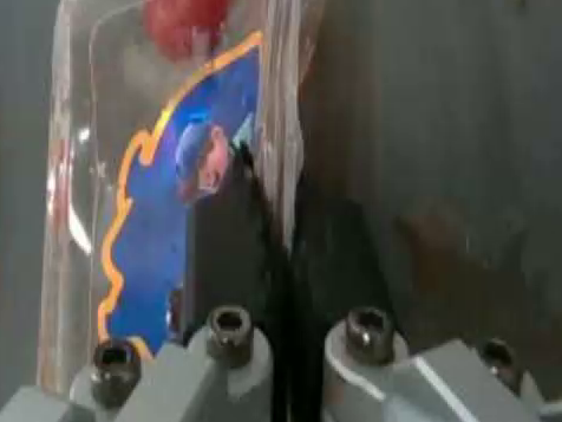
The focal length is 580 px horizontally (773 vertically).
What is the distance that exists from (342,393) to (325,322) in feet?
0.04

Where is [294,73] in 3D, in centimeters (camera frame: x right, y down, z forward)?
(0.3, -2.5, 13.9)

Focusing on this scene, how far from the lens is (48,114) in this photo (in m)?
0.24

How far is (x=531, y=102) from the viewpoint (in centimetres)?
13.1

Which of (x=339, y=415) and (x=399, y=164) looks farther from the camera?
(x=399, y=164)

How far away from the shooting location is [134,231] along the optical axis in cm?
16.1

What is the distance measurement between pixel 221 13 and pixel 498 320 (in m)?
0.09

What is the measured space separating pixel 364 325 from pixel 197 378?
0.101ft

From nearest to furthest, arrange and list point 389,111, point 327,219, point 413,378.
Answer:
1. point 413,378
2. point 327,219
3. point 389,111

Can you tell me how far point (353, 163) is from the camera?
153 mm

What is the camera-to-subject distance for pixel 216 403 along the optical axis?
3.28 inches

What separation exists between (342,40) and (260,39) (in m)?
0.03

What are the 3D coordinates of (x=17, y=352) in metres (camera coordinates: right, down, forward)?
(-0.110, 0.045, 0.231)

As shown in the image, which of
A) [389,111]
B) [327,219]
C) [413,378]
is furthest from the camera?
[389,111]

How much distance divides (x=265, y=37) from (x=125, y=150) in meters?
0.06

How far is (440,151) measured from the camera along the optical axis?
14.1 cm

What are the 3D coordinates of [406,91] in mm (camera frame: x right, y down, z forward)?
(31, -23, 148)

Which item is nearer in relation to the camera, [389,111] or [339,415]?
[339,415]

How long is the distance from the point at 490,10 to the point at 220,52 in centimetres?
6.8

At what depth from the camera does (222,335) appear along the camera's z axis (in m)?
0.09

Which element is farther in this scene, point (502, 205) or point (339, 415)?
point (502, 205)

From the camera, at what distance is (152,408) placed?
76 mm

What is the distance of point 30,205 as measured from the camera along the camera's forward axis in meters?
0.24
